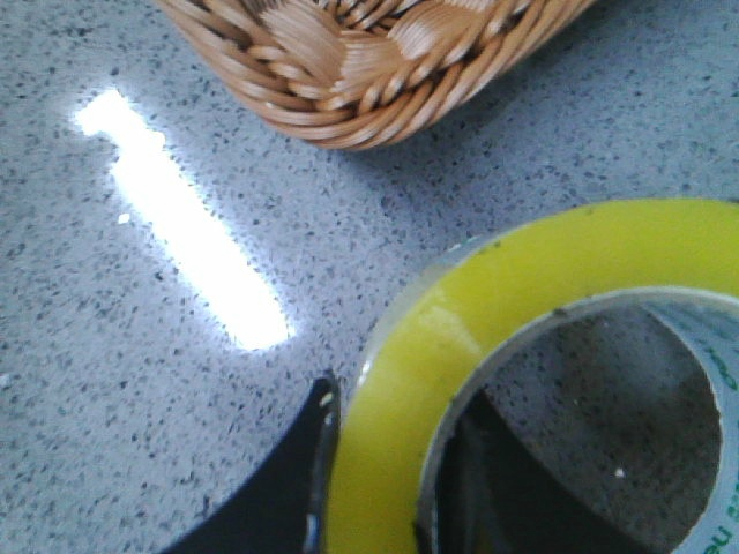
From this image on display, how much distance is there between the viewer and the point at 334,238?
191 millimetres

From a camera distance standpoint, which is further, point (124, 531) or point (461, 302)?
point (124, 531)

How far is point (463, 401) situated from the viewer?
0.285 ft

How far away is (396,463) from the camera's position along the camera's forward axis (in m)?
0.086

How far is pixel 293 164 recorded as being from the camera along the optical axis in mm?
191

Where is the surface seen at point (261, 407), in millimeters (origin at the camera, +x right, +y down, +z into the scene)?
(-38, 48, 190)

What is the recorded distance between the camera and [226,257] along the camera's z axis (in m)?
0.190

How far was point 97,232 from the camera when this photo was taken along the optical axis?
0.623 ft

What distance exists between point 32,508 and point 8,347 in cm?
5.4

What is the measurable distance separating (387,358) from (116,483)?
0.479ft

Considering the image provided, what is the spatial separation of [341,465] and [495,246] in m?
0.041

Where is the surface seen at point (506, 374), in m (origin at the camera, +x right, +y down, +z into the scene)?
(0.045, 0.037, 0.191)

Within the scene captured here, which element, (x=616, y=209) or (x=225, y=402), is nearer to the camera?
(x=616, y=209)

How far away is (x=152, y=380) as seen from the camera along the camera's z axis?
0.623 feet

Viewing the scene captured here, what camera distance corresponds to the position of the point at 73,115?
0.622 ft

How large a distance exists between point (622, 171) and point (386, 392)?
14.3 cm

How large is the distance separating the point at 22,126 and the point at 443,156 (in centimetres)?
14.1

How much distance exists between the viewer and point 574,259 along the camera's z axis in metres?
0.087

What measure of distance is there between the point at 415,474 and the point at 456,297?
0.028m

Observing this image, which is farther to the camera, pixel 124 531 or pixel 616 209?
pixel 124 531

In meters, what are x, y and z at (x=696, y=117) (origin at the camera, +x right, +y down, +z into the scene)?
(0.109, -0.050, 0.193)
